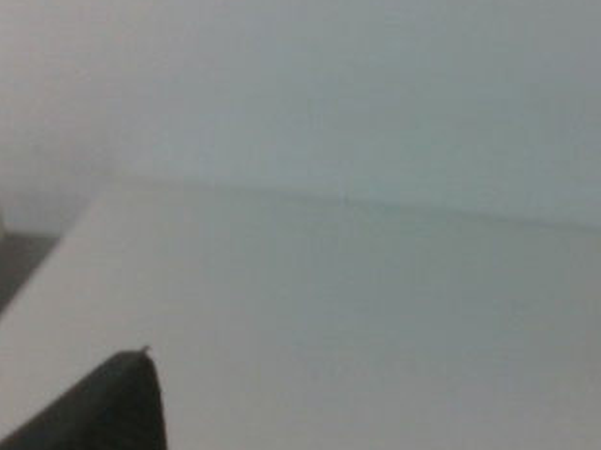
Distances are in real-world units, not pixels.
> Any idea how far pixel (x=6, y=238) is from pixel (x=455, y=338)?
13.4 inches
> Any idea how far pixel (x=78, y=327) is from pixel (x=486, y=159)?
12.0 inches
> Any idea how far pixel (x=6, y=182) is from pixel (x=136, y=140)?
4.3 inches
